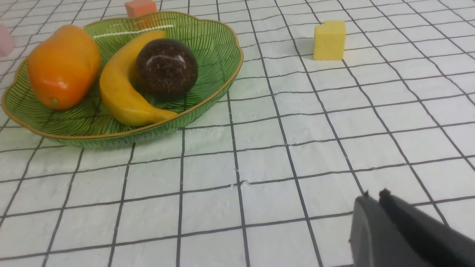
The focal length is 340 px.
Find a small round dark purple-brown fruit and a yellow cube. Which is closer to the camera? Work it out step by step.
Small round dark purple-brown fruit: at (165, 63), depth ≈ 33.1 cm
Yellow cube: at (330, 30), depth ≈ 39.1 cm
Comparison: 33.1 < 39.1
Closer to the camera: small round dark purple-brown fruit
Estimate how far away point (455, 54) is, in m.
0.396
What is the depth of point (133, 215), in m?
0.263
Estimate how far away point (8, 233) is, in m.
0.261
